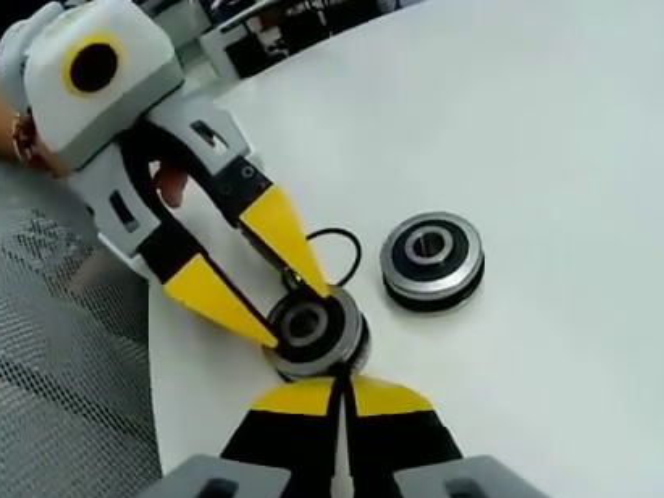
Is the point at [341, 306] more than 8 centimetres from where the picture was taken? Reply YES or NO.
YES
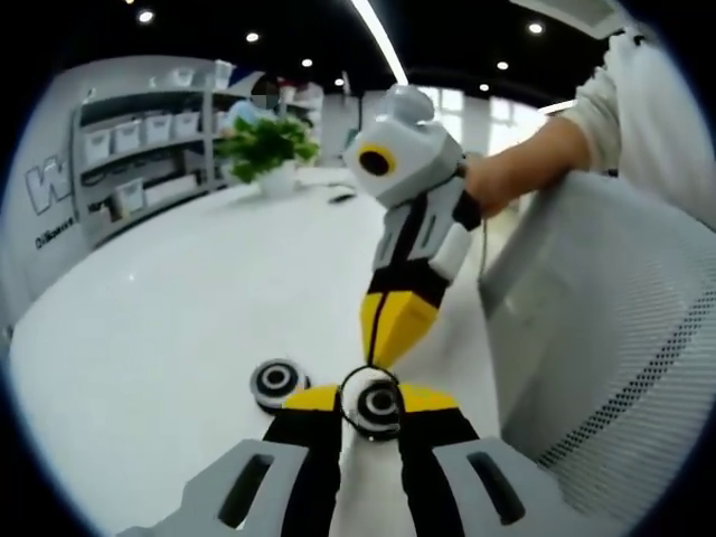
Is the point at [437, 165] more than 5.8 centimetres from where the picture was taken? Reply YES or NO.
YES
